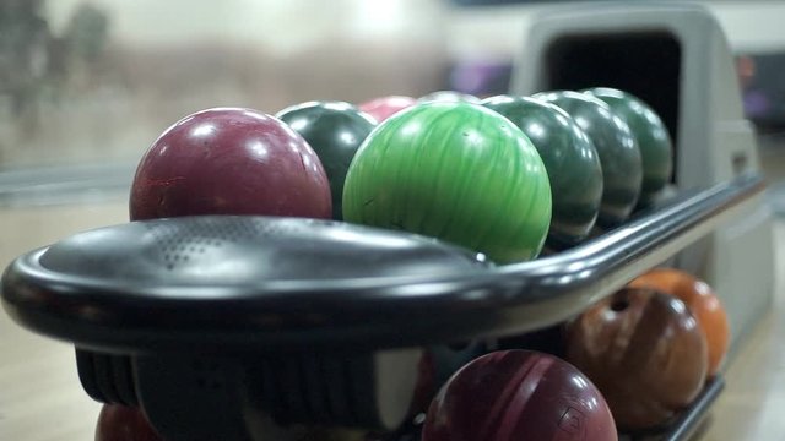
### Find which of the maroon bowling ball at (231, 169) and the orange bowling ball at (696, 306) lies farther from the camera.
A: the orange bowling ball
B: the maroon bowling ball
A

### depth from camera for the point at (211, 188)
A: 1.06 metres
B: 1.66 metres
B

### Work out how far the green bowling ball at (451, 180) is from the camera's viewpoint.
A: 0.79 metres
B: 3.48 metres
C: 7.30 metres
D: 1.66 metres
D

